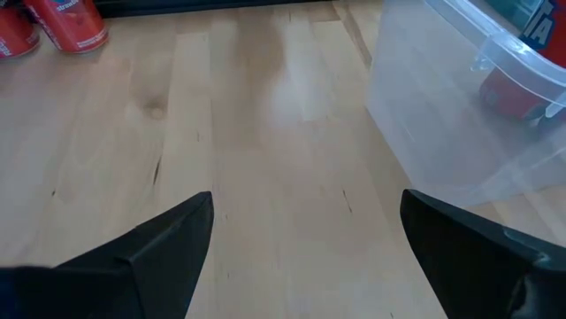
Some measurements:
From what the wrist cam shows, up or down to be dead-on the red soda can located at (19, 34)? Up
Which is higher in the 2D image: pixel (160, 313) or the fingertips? The fingertips
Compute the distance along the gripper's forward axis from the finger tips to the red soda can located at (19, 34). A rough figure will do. 11 inches
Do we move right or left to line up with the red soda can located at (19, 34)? Left
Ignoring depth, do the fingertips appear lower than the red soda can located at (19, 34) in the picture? Yes
